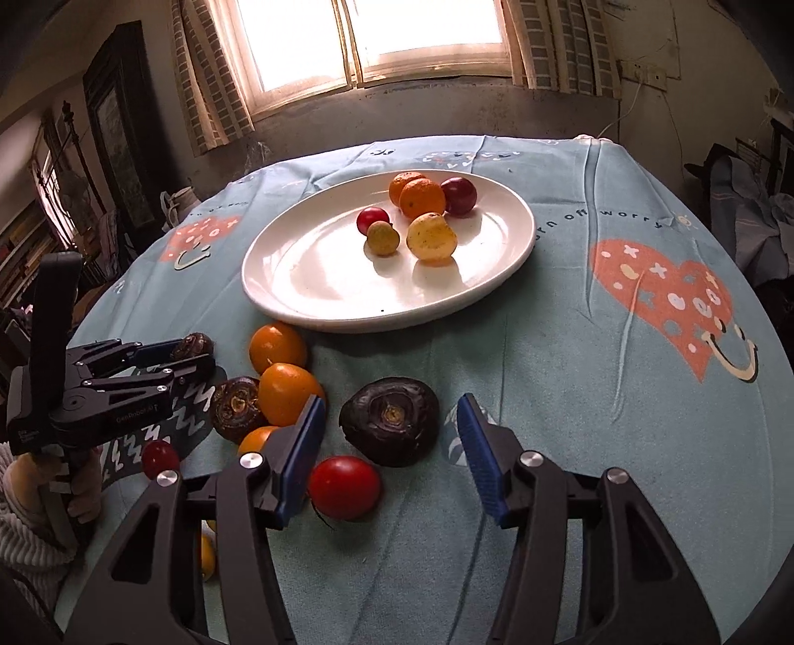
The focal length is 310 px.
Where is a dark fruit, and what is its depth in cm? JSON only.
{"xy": [390, 419], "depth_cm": 13.5}
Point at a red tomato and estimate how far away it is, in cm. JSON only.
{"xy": [343, 484], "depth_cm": 11.4}
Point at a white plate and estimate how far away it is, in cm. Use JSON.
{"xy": [310, 272], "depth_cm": 26.2}
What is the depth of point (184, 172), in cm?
122.1
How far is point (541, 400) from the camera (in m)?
0.138
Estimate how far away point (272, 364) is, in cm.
15.6
